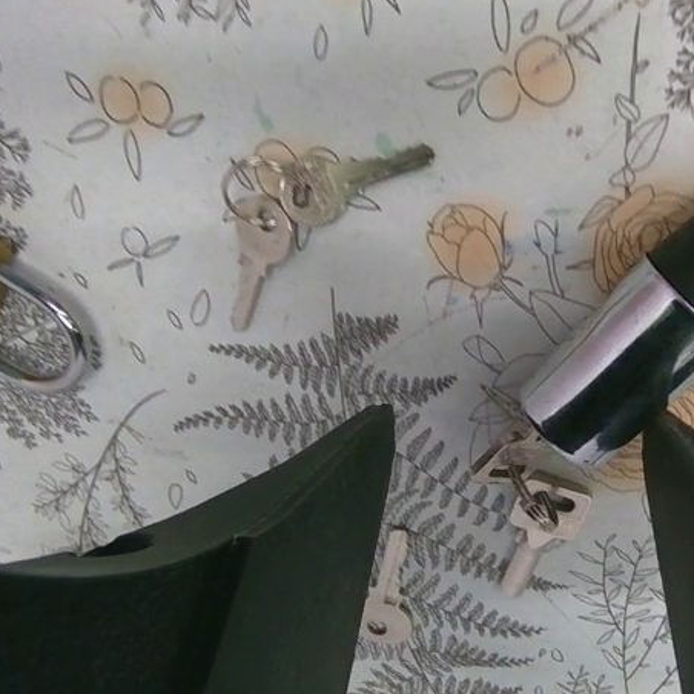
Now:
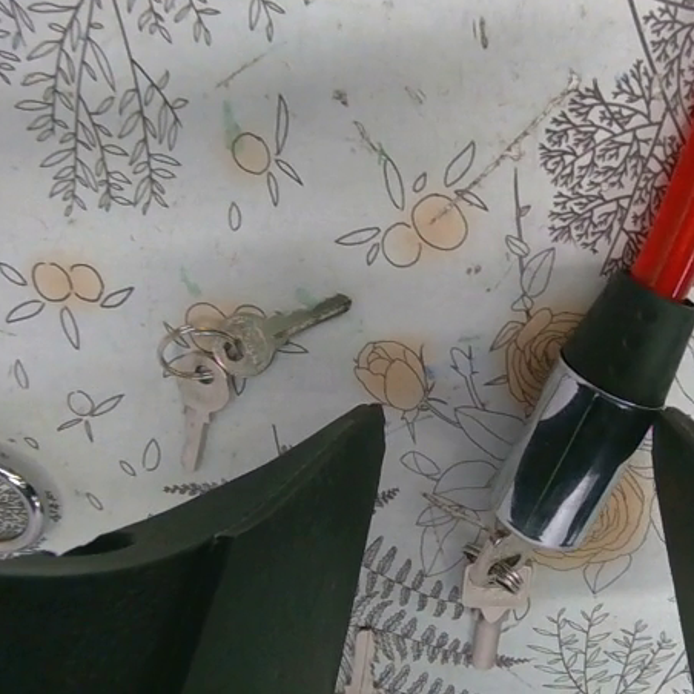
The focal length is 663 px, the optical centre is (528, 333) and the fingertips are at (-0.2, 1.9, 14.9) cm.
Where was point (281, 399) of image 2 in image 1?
[345, 260]
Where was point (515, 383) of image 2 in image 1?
[600, 269]
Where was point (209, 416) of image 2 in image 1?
[266, 270]
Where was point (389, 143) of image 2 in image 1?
out of view
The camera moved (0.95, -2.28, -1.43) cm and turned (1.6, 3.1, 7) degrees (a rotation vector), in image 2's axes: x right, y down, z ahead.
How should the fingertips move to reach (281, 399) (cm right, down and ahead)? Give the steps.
In image 1: (345, 260)
Lens distortion: small
With the camera's turn undone = (345, 260) rotated by (-1.6, -3.1, -7) degrees = (300, 303)
Parallax in y = 303 - 399 = -96 px
Pixels from centre = 303 - 333 = -30 px
Depth = (focal length × move down - pixels from centre × move ahead) / parallax = (663 × (-2.28) - (-30) × (-1.43)) / (-96) = (-1511.64 - 42.9) / (-96) = -1554.54 / (-96) = 16.2 cm
Right of the camera = (x - centre x) × depth / focal length = (281 - 528) × 16.2 / 663 = -6.0 cm
Down from the camera = (y - centre y) × depth / focal length = (399 - 333) × 16.2 / 663 = 1.6 cm
From the fingertips = (right, down, depth) - fingertips = (-6.0, 1.6, 16.2) - (-0.2, 1.9, 14.9) = (-5.8, -0.3, 1.3) cm
Between the fingers? no
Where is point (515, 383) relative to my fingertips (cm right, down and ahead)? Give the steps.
In image 1: (600, 269)
Lens distortion: small
With the camera's turn undone = (600, 269) rotated by (-1.6, -3.1, -7) degrees = (557, 282)
Parallax in y = 282 - 383 = -101 px
Pixels from centre = 282 - 333 = -51 px
Depth = (focal length × move down - pixels from centre × move ahead) / parallax = (663 × (-2.28) - (-51) × (-1.43)) / (-101) = (-1511.64 - 72.93) / (-101) = -1584.57 / (-101) = 15.7 cm
Right of the camera = (x - centre x) × depth / focal length = (515 - 528) × 15.7 / 663 = -0.3 cm
Down from the camera = (y - centre y) × depth / focal length = (383 - 333) × 15.7 / 663 = 1.2 cm
From the fingertips = (right, down, depth) - fingertips = (-0.3, 1.2, 15.7) - (-0.2, 1.9, 14.9) = (-0.1, -0.7, 0.8) cm
Between the fingers? maybe
